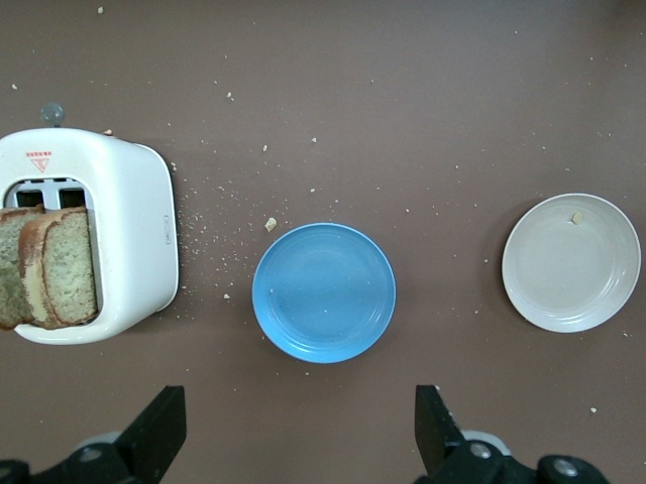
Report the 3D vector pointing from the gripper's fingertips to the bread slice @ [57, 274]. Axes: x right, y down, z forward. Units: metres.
[-0.227, -0.037, 0.178]
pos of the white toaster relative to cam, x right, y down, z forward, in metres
[-0.265, -0.076, 0.381]
